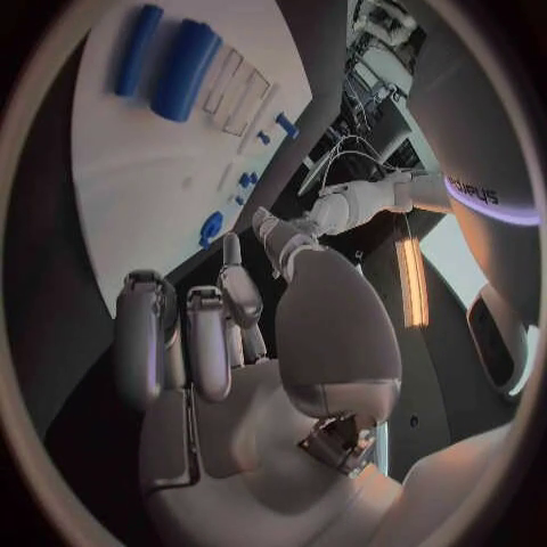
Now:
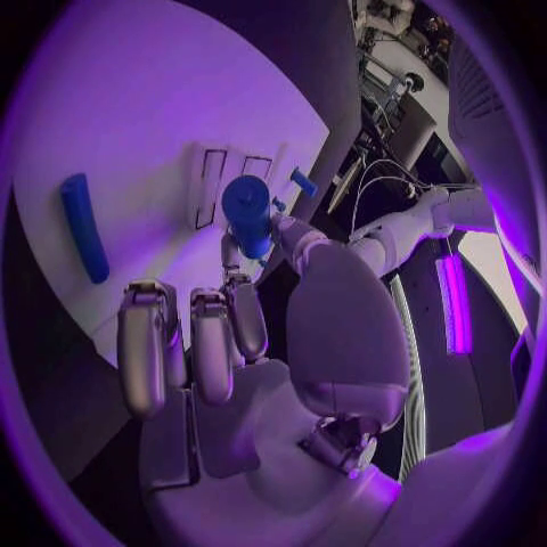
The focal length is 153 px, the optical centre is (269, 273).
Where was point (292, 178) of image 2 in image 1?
[278, 120]
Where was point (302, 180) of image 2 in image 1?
[287, 124]
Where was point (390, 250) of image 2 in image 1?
[354, 208]
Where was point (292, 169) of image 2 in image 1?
[279, 112]
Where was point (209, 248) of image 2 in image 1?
[201, 148]
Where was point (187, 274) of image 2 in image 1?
[177, 163]
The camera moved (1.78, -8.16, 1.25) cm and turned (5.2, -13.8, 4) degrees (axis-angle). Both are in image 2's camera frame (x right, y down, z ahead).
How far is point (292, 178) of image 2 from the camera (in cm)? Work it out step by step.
In image 1: (278, 120)
Lens distortion: too large to triangulate
Depth ≈ 21.5 cm
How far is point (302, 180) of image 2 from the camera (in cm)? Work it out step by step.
In image 1: (287, 124)
Lens distortion: too large to triangulate
Depth ≈ 20.5 cm
